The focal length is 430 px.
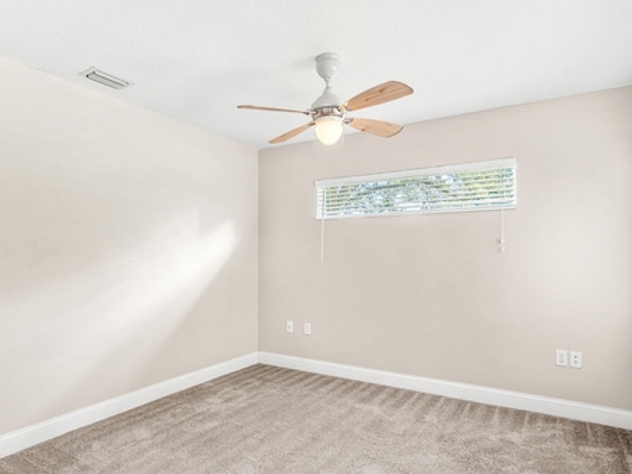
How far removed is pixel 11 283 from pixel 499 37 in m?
3.26

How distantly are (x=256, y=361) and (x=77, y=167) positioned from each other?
284 centimetres

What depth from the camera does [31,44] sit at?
245cm

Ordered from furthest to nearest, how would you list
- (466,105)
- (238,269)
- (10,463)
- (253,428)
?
(238,269) > (466,105) > (253,428) > (10,463)

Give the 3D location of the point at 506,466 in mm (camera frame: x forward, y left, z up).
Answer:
(2592, -1116, -1355)

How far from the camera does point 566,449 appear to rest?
112 inches

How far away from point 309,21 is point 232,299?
2991 mm

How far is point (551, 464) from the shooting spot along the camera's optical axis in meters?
2.63

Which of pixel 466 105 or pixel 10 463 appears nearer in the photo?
pixel 10 463

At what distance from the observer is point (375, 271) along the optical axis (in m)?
4.25

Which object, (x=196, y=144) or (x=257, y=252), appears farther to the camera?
(x=257, y=252)

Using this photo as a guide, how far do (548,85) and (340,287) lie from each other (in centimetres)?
242

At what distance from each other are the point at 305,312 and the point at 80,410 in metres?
2.34

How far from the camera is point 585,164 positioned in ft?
11.2

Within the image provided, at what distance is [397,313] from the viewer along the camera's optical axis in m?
4.12

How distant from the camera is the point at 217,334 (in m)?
4.32

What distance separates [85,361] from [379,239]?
274cm

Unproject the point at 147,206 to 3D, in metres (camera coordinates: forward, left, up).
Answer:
(3.56, 1.43, 0.26)

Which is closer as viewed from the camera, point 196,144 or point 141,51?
point 141,51

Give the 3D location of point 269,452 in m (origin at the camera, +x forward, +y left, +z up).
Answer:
(2.68, 0.30, -1.37)

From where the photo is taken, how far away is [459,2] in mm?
2223

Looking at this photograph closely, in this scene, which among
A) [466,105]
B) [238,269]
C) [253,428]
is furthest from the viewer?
[238,269]

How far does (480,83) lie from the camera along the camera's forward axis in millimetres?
3223
